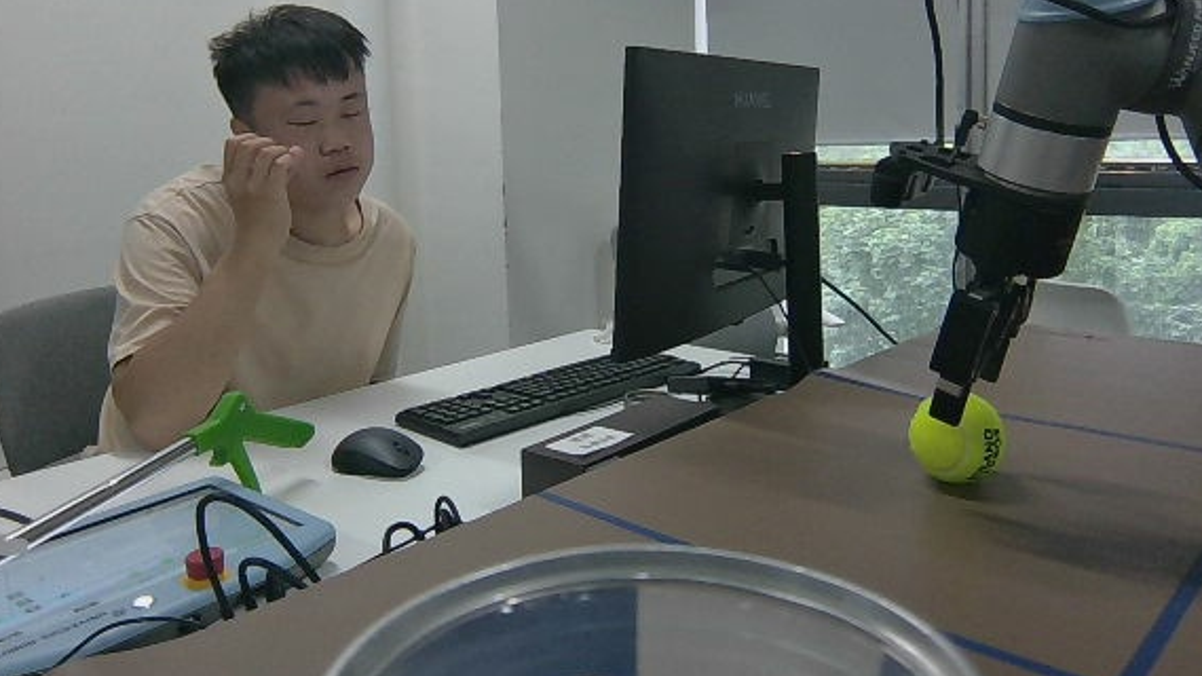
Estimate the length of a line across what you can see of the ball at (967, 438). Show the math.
True span ≈ 6.7 cm
Opposite edges: (909, 438), (1004, 438)
Span in the image = 1004 - 909 = 95 px
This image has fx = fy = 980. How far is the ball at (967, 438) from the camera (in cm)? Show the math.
Distance from the camera = focal length * true span / span in the image = 980 * 6.7 / 95 = 69.1 cm
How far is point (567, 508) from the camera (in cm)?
70.5
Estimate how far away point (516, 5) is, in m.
2.360
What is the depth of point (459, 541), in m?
0.654
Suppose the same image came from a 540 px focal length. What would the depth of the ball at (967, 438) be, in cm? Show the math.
Distance from the camera = focal length * true span / span in the image = 540 * 6.7 / 95 = 38.1 cm
